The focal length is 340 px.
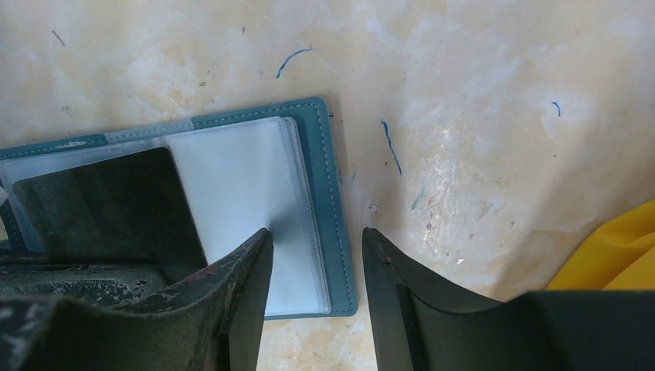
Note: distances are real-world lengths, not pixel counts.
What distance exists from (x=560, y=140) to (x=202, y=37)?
15.3 cm

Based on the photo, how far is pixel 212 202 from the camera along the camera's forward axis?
0.152 m

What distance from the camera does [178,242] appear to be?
0.156m

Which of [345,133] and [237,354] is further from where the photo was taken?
[345,133]

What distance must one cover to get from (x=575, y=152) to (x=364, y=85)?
9.0 centimetres

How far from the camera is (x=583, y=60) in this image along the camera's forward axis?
0.413 feet

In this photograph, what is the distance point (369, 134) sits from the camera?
14.2 centimetres

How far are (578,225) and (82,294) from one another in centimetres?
20.9

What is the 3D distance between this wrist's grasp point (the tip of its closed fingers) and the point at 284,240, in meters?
0.017

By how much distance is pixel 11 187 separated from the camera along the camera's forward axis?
0.157 metres

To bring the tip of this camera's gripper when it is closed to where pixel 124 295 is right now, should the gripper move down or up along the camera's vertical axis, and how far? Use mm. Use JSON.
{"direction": "down", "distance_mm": 25}

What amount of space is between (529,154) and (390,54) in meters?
0.070

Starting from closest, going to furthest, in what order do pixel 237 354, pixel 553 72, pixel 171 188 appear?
pixel 237 354
pixel 553 72
pixel 171 188

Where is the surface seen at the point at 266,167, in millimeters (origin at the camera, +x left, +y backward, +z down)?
(26, -145, -9)

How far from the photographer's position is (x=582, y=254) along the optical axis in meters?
0.141

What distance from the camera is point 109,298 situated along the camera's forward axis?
138 millimetres

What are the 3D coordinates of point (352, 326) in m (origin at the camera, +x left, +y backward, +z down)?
(-0.013, -0.168, 0.070)

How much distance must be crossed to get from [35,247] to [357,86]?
0.566 ft

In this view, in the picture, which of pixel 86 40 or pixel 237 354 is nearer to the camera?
pixel 237 354

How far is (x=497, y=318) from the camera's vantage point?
4.3cm

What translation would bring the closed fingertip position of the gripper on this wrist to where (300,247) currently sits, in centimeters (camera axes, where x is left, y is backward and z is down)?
(0.9, -0.6, 0.7)

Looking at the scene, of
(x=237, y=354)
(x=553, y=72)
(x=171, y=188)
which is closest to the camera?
(x=237, y=354)

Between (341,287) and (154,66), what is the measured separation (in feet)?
0.426

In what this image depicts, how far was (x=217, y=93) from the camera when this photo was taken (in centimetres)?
14.4

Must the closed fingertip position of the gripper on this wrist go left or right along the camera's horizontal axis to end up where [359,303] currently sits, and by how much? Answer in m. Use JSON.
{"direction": "right", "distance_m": 0.020}

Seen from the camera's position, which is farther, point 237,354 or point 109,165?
point 109,165

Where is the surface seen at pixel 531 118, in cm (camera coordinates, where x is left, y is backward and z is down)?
(-8.2, -13.3, -2.8)
